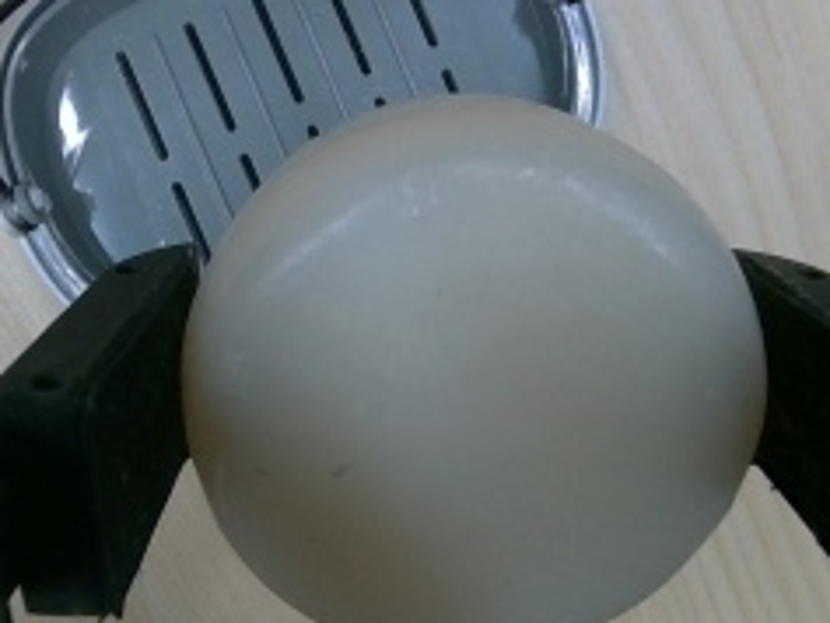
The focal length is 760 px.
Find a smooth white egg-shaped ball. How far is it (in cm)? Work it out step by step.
Pixel: (474, 369)
Endpoints: (187, 376), (761, 376)
Apparent size = 761 - 187 = 574 px
True size ≈ 6.3 cm
Depth = focal length × true size / apparent size = 760 × 6.3 / 574 = 8.3 cm
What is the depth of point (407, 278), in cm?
7.4
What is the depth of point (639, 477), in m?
0.081
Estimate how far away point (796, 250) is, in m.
0.235
